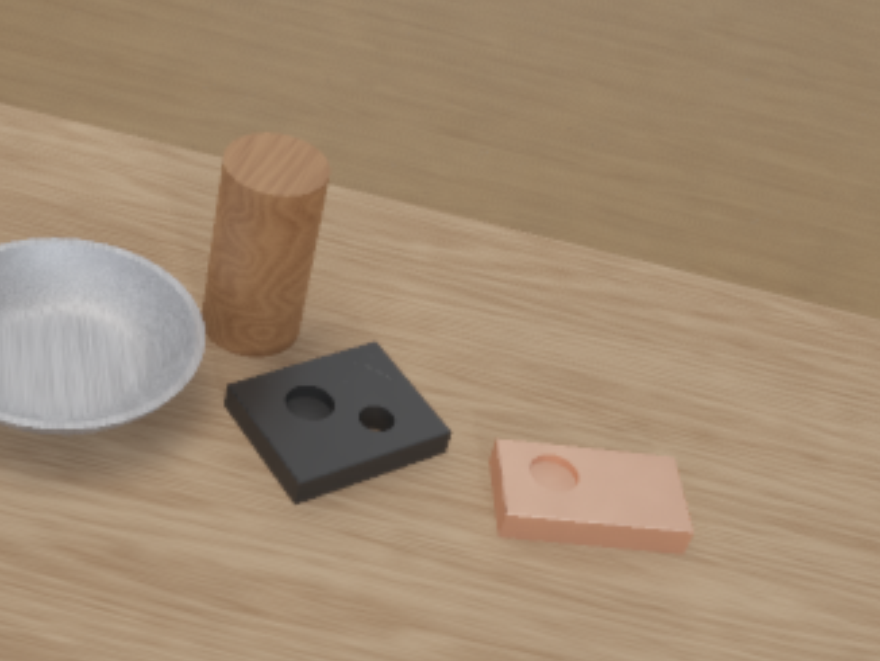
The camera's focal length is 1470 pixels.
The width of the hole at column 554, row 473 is 1.7 centimeters.
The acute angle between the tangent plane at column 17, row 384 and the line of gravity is 90°.
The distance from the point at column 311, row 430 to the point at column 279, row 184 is 8.1 centimeters.
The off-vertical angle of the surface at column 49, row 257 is 36°.
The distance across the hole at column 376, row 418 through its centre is 1.2 centimeters.
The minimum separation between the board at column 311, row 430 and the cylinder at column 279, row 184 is 1.6 centimeters.
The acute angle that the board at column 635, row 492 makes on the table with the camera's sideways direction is 4°.
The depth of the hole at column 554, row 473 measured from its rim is 0.4 centimeters.
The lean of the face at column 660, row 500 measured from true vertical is 90°.
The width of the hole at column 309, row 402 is 1.7 centimeters.
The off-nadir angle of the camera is 50°.
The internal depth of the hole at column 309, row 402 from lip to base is 0.5 centimeters.
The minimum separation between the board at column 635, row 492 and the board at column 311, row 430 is 1.5 centimeters.
